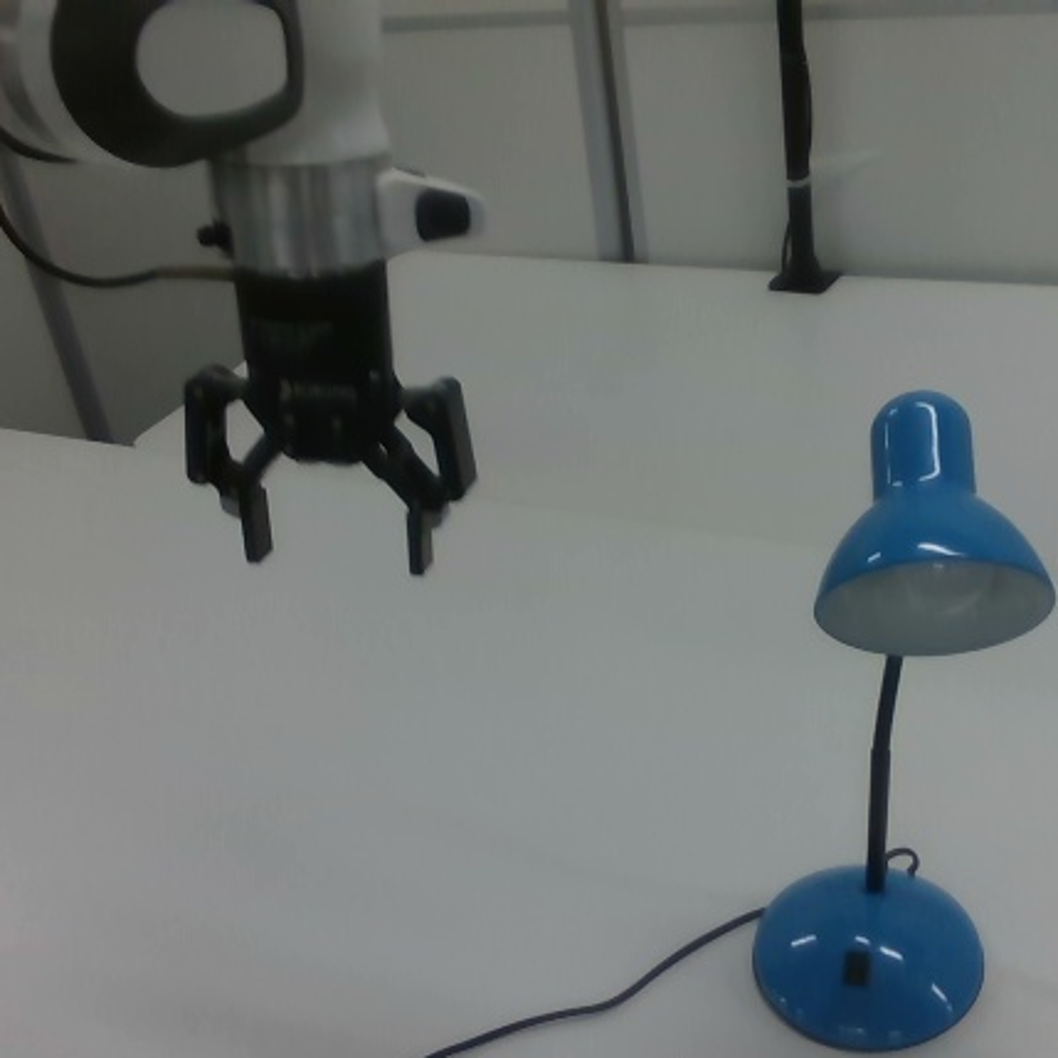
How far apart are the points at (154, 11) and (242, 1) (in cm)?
4.0
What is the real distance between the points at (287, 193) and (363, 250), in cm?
4.5
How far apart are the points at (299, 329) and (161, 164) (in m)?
0.113
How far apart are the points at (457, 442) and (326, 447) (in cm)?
6.8
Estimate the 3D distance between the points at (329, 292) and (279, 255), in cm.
3.0
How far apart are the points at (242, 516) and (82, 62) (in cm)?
27.1
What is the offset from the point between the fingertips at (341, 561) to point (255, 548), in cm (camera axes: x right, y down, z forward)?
-4.6, -0.7, -0.4
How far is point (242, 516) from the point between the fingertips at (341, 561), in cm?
5.7
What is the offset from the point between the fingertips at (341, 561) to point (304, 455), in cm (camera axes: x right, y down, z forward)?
-1.3, -5.4, -3.6
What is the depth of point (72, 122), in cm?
60.4
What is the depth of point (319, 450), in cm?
77.5
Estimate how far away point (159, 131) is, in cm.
61.1
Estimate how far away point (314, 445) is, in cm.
77.4
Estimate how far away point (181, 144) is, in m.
0.620
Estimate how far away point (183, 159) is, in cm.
63.3
